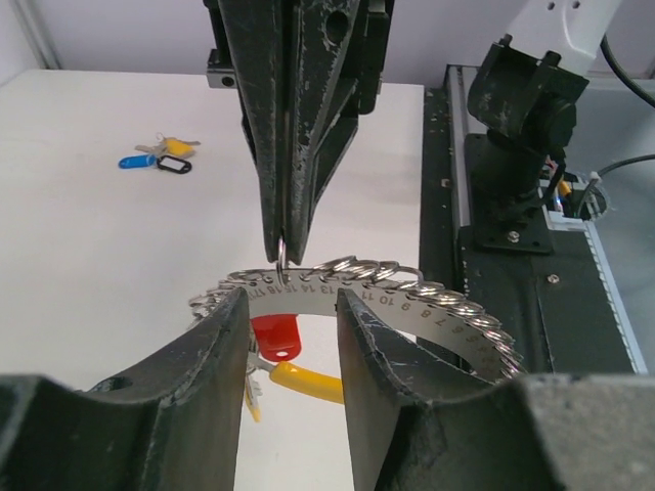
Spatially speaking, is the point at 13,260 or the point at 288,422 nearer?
the point at 288,422

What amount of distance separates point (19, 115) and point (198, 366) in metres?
0.750

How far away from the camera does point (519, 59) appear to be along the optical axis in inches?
15.08

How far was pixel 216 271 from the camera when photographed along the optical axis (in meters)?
0.416

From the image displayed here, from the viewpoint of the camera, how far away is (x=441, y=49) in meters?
0.699

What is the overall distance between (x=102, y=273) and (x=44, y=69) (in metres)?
0.605

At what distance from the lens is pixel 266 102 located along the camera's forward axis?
14.6 cm

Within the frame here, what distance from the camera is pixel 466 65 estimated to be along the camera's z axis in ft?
2.333

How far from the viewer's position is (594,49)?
0.369 m

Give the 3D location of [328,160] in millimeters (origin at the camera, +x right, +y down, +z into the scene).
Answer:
(0, -35, 184)

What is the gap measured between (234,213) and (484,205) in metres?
0.261

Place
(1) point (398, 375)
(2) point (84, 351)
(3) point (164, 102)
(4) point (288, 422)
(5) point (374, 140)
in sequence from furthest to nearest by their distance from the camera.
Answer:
(3) point (164, 102), (5) point (374, 140), (2) point (84, 351), (4) point (288, 422), (1) point (398, 375)

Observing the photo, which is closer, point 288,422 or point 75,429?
point 75,429

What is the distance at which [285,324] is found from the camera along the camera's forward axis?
191 millimetres

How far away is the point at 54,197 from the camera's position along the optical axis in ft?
1.636

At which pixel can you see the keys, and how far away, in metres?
(164, 147), 0.565 metres

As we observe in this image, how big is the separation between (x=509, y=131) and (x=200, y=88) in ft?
1.609

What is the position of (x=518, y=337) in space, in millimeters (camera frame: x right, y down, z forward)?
(151, 73, 361)
